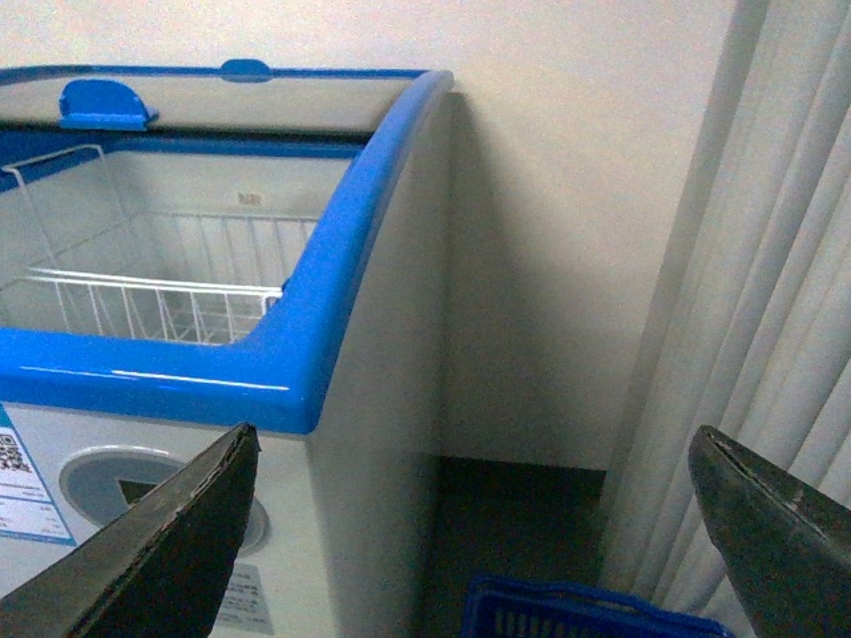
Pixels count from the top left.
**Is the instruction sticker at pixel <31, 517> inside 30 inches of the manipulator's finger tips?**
Yes

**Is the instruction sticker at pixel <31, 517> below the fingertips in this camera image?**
Yes

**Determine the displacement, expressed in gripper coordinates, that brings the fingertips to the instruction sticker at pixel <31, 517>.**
8.9 inches left, 6.5 inches down, 4.7 inches forward

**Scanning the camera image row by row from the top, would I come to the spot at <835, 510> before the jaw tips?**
No

